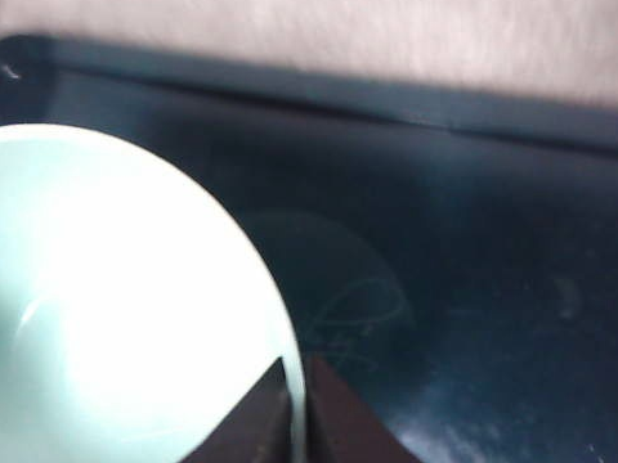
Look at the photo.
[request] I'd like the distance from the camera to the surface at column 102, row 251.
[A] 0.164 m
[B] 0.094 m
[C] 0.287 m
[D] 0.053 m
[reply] A
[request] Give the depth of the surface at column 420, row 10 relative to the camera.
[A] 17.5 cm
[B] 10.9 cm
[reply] A
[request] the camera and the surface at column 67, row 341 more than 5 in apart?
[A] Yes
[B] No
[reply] A
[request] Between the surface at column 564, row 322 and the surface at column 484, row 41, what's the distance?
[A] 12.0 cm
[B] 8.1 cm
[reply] B
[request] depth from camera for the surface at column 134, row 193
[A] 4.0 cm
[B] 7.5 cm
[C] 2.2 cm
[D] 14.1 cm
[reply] D
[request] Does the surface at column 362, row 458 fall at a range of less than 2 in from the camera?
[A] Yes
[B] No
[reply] B
